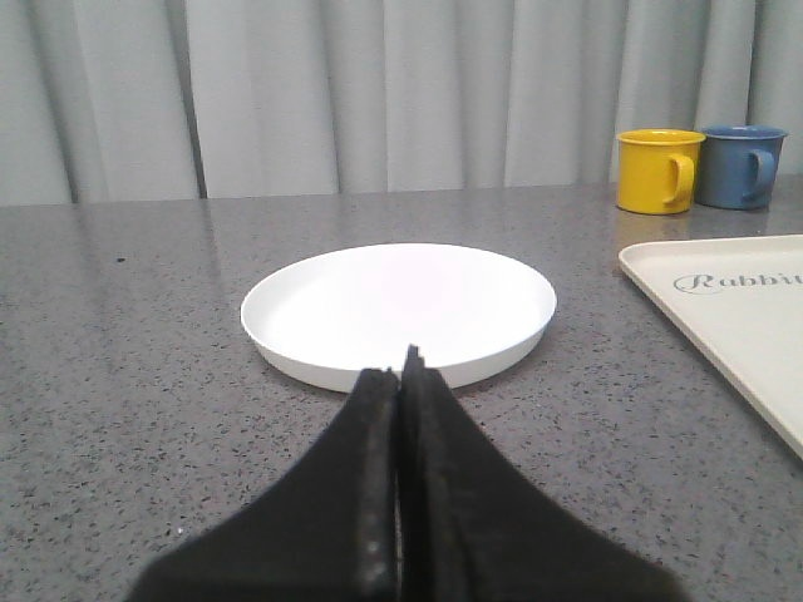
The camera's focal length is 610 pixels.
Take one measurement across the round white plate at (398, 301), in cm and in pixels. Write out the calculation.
Physical span ≈ 17.3 cm
Edges: (241, 322), (555, 311)
Span in the image = √((555 - 241)² + (322 - 311)²) = 314 px
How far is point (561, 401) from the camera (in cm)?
28.9
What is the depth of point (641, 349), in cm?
33.3
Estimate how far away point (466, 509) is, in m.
0.071
